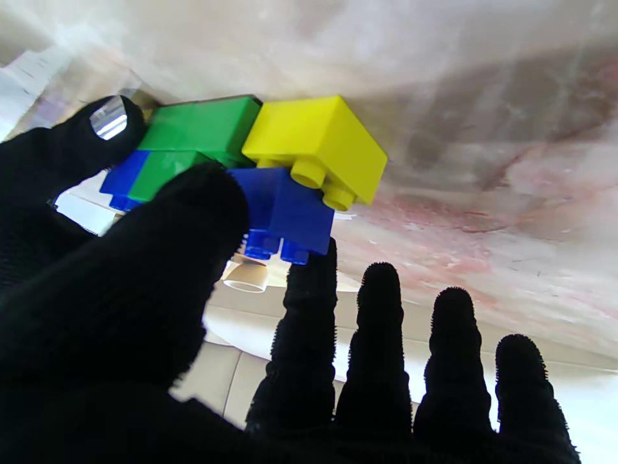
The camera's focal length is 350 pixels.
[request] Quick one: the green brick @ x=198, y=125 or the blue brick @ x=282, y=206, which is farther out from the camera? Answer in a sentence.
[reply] It's the green brick.
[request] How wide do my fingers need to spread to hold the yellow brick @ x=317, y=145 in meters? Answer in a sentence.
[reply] I'd estimate 0.027 m.
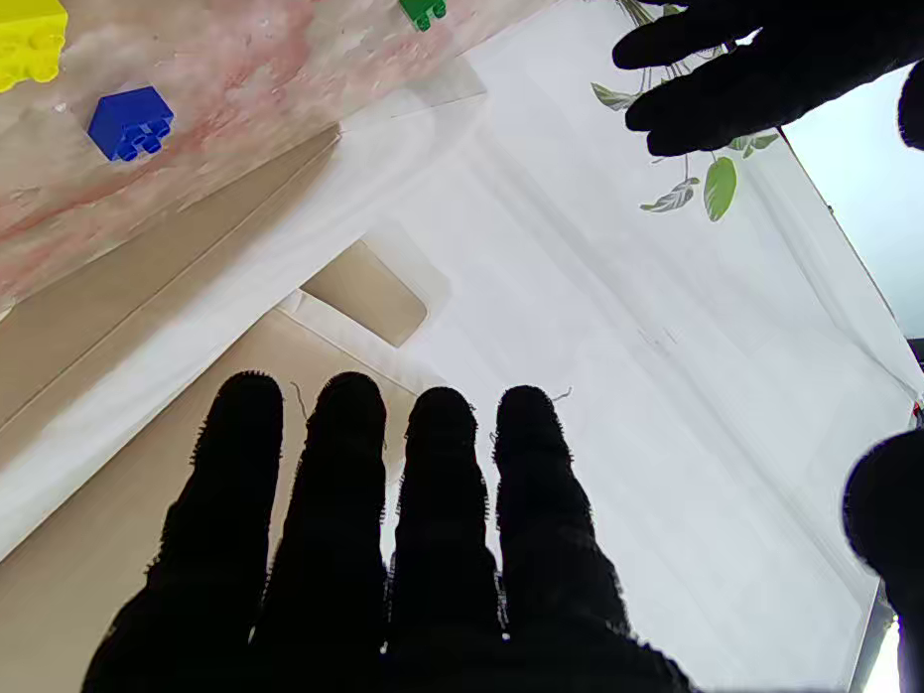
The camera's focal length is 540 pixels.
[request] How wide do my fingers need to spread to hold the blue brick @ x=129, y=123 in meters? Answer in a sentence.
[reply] I'd estimate 0.046 m.
